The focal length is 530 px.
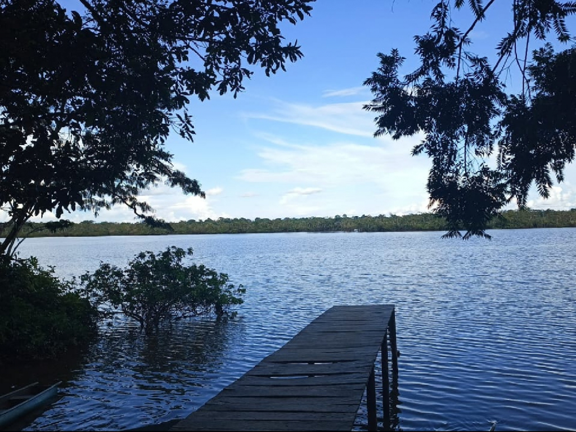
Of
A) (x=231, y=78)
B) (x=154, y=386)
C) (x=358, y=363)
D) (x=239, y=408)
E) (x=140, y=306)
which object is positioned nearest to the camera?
(x=239, y=408)

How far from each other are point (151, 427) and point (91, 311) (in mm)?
9506

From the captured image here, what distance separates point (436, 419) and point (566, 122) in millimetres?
5692

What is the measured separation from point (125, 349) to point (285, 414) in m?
12.0

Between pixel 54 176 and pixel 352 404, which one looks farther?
pixel 54 176

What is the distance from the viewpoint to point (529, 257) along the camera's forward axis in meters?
51.8

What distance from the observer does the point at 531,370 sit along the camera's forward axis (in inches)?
500

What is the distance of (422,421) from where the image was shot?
32.2 ft

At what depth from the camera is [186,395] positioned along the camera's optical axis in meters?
11.8

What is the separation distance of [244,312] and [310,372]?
15752mm

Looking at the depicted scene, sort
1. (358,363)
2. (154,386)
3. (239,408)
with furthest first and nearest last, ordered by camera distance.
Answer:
(154,386)
(358,363)
(239,408)

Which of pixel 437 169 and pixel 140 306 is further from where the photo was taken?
pixel 140 306

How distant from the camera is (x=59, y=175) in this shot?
30.3 ft

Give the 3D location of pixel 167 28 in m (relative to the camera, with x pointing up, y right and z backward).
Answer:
(3.35, -2.14, -9.46)

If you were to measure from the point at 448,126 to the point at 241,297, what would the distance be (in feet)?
67.5

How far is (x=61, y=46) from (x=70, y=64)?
32 centimetres

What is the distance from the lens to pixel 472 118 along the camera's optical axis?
956cm

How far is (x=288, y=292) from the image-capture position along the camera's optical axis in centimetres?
3027

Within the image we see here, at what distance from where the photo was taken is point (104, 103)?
9.18 meters

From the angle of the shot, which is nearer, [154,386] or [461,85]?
[461,85]

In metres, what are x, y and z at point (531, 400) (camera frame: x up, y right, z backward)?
(-3.70, 4.89, -10.63)

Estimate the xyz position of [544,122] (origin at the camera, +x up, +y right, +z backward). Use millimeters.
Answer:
(1514, 4141, -8562)

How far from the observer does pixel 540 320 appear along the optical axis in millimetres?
19375
